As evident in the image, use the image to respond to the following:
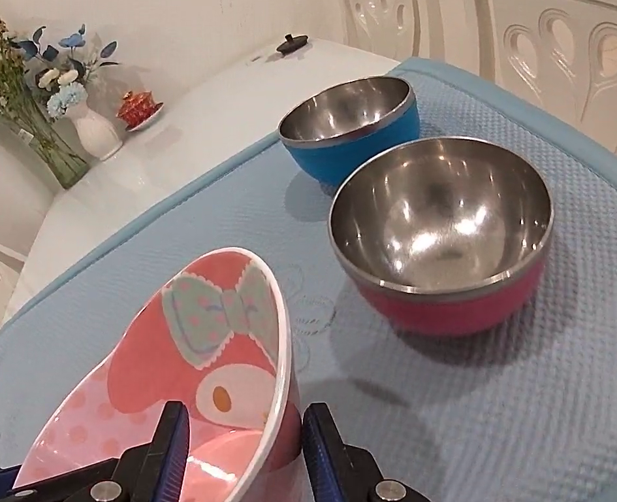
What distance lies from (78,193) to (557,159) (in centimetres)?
86.4

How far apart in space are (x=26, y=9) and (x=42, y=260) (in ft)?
2.13

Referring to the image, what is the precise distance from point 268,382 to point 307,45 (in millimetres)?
800

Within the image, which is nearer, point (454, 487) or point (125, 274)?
point (454, 487)

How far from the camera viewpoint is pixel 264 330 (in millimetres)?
149

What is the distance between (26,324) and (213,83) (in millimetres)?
675

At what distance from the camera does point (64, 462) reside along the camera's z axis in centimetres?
13.9

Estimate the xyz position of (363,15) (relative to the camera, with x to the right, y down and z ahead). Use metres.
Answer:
(0.136, -0.493, 0.731)

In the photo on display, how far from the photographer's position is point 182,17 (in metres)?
0.83

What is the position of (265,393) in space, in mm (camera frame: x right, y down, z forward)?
(-17, 60, 160)

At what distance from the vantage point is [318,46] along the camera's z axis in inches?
29.40

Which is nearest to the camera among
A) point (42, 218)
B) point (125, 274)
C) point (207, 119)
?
point (125, 274)

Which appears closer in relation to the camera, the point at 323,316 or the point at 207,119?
the point at 323,316

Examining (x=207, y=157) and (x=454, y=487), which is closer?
(x=454, y=487)

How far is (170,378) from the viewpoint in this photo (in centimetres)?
16.9

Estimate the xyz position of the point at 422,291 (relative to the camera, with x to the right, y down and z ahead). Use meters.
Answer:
(0.046, 0.015, 0.154)

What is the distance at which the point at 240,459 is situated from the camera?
155mm

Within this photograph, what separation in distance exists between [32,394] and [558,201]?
19.18 inches

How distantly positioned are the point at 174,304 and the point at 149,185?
1.530ft

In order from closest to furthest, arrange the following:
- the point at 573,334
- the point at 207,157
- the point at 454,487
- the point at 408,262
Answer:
the point at 454,487, the point at 573,334, the point at 408,262, the point at 207,157

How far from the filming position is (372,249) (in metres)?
0.21

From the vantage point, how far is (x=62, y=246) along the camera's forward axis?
0.60 metres

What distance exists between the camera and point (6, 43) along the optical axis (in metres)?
0.65
